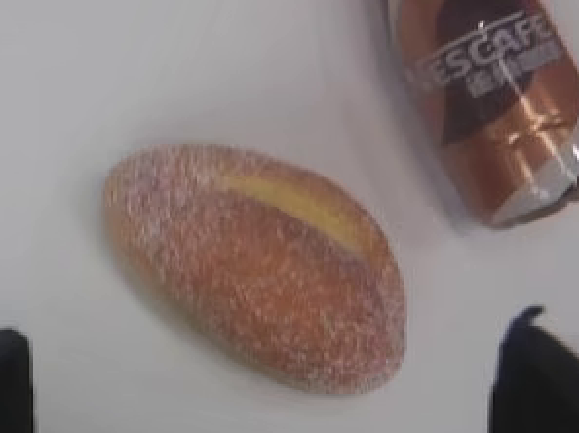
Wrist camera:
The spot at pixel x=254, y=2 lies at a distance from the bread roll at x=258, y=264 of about 122 millimeters.
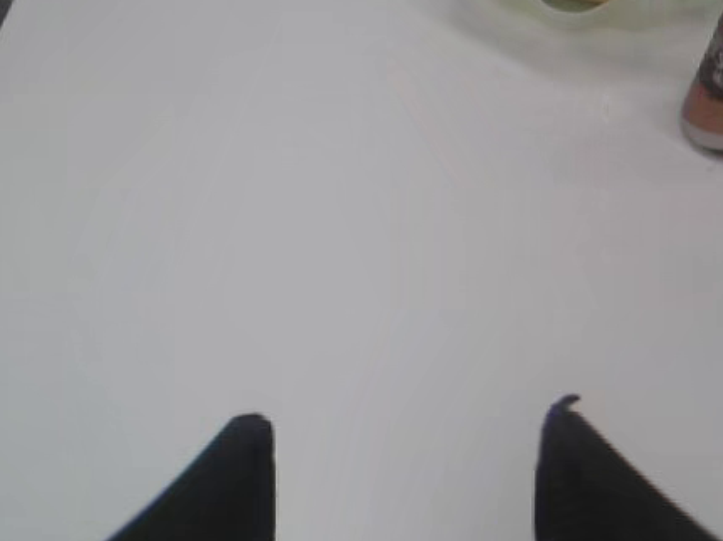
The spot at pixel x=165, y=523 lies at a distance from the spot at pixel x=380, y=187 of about 367 millimeters.
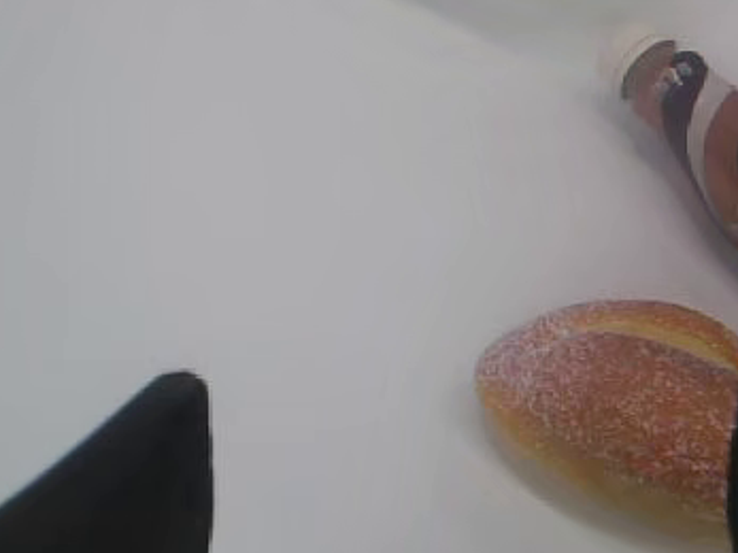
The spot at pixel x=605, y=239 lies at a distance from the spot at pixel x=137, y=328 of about 184 millimeters.
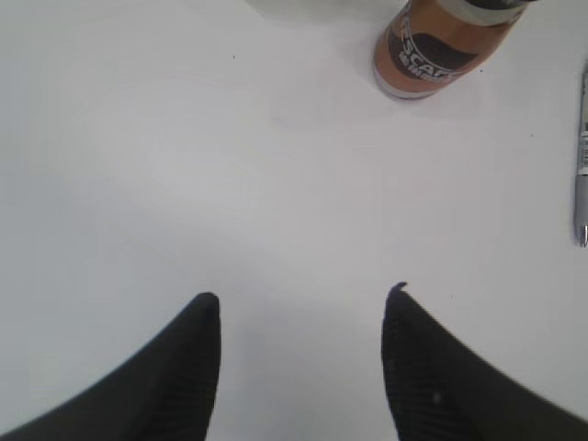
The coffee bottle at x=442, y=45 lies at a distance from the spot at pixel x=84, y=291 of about 260 millimeters.
